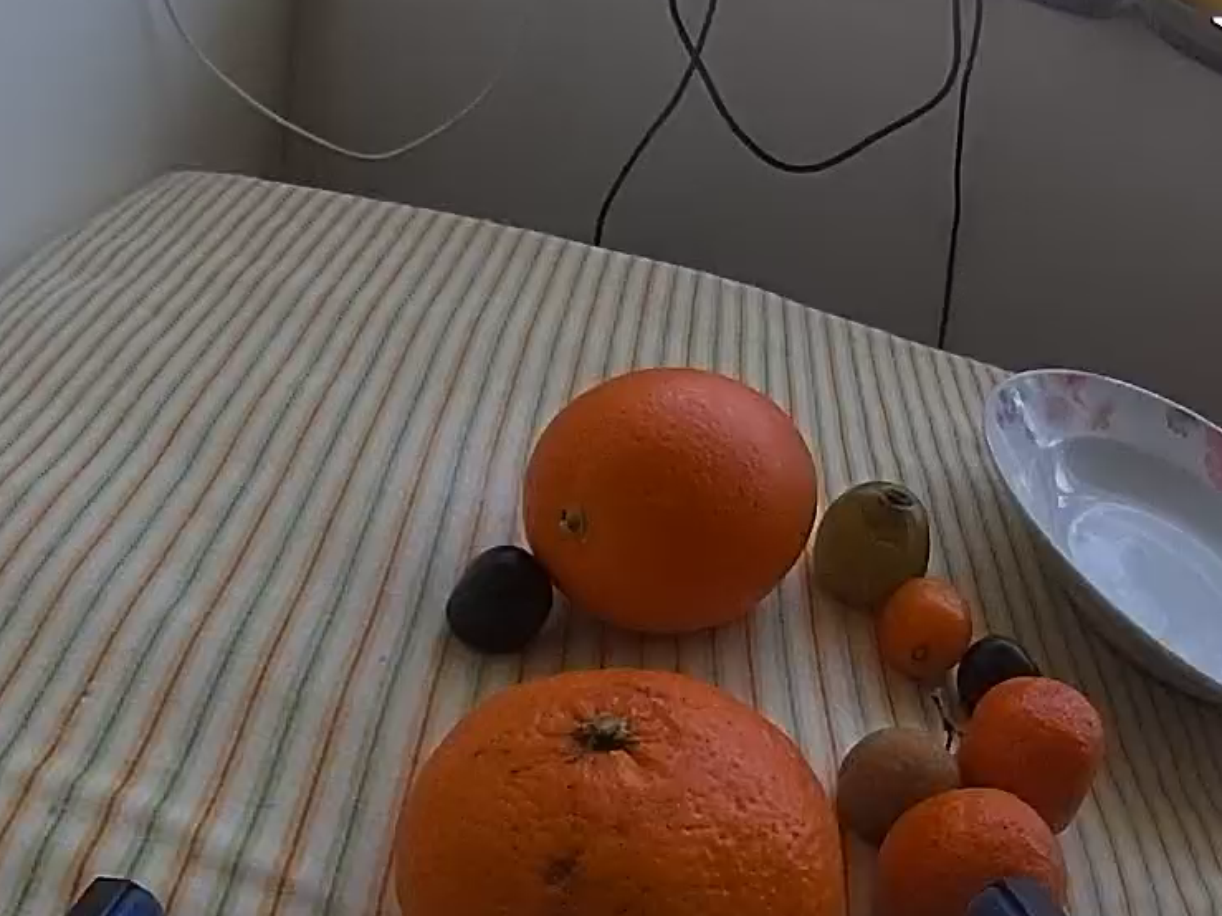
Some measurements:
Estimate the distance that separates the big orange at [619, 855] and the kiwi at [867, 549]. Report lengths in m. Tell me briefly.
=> Close to 0.151 m.
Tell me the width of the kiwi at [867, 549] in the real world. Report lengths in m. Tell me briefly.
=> It's about 0.036 m across.
